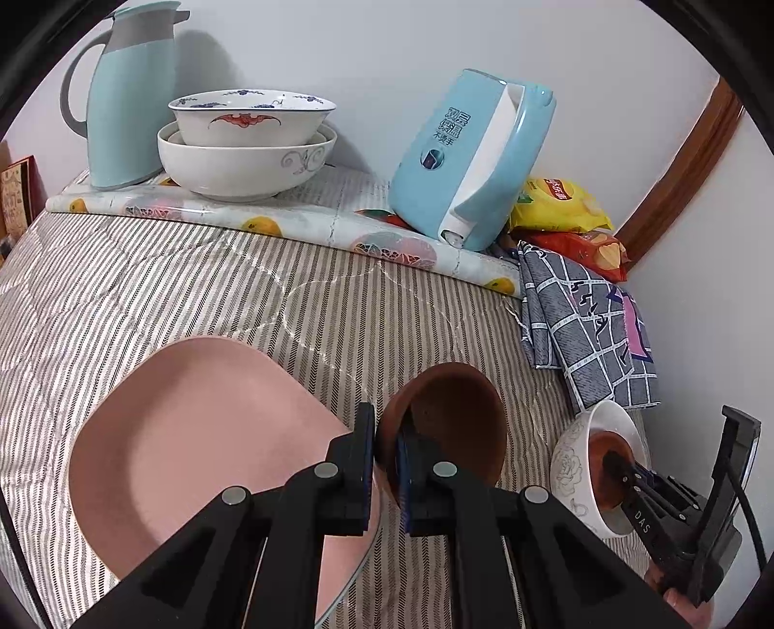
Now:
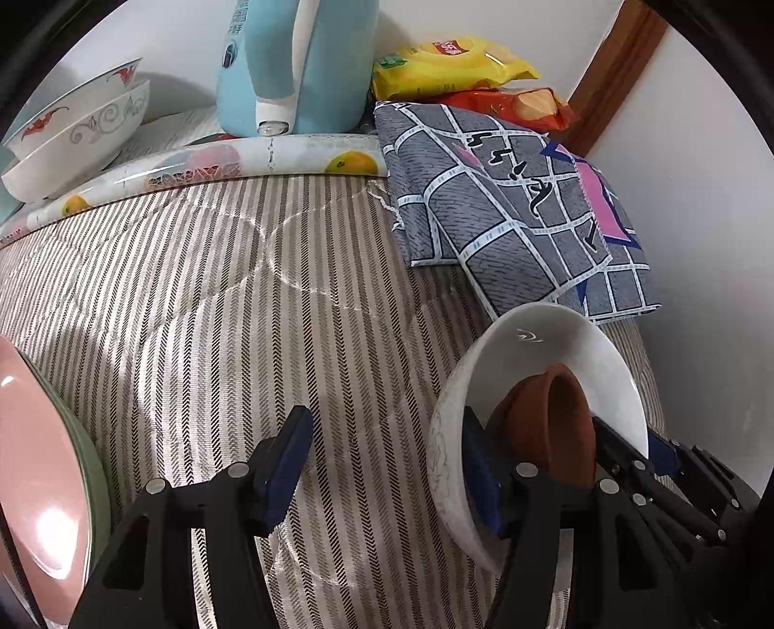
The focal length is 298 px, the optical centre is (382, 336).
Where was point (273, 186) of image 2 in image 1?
[448, 285]
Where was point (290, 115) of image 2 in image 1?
[467, 232]
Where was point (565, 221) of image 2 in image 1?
[611, 344]
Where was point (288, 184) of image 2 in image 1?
[458, 287]
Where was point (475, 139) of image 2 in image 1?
[575, 286]
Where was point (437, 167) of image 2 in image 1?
[563, 312]
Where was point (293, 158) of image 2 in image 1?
[470, 271]
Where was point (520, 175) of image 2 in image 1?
[593, 313]
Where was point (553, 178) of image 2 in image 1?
[609, 314]
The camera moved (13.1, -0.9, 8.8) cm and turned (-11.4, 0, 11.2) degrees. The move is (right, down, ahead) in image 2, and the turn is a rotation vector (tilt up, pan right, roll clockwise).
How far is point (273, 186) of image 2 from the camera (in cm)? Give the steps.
In image 1: (448, 285)
Lens distortion: too large to triangulate
Depth by eye ≈ 18.7 cm
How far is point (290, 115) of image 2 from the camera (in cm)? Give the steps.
In image 1: (467, 232)
Lens distortion: too large to triangulate
Depth by eye ≈ 17.3 cm
